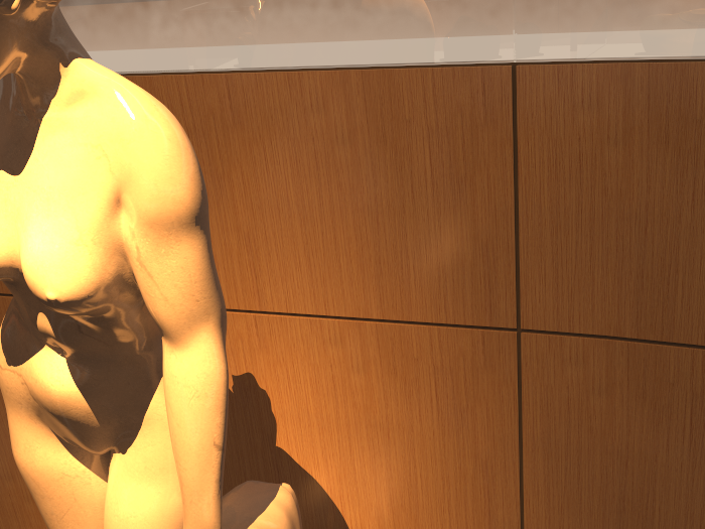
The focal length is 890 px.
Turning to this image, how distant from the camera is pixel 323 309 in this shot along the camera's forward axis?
1.87 meters

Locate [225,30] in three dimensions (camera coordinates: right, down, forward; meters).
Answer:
(-0.24, -0.44, 1.70)

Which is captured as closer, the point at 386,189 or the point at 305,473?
the point at 386,189

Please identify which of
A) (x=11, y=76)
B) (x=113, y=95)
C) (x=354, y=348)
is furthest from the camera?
(x=354, y=348)

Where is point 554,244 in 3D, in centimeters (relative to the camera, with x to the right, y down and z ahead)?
(37, -4, 165)

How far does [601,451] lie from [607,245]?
0.45 m

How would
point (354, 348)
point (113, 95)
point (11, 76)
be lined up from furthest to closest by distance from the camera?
point (354, 348), point (11, 76), point (113, 95)

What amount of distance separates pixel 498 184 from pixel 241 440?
892 millimetres

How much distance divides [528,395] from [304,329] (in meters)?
0.49

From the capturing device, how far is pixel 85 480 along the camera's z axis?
57.6 inches

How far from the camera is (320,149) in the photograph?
173cm

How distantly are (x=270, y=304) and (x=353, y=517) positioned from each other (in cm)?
56

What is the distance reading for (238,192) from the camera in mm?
1826

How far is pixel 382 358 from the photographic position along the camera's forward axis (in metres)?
1.87

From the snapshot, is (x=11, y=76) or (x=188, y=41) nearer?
(x=11, y=76)

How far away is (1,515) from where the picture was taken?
8.17ft

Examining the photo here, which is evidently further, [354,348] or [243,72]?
[354,348]

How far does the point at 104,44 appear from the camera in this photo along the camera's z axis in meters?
1.80

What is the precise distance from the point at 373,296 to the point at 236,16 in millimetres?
604

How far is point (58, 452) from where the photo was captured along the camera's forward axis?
4.75 feet

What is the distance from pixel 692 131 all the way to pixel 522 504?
873 mm

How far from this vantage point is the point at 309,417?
200 centimetres

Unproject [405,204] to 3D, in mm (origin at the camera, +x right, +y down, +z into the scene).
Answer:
(101, -116, 1714)
